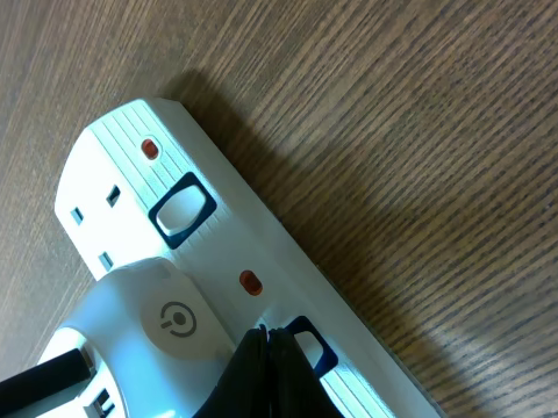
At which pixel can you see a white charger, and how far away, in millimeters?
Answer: (152, 337), 84 millimetres
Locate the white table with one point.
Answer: White table not found.
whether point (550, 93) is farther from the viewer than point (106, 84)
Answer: No.
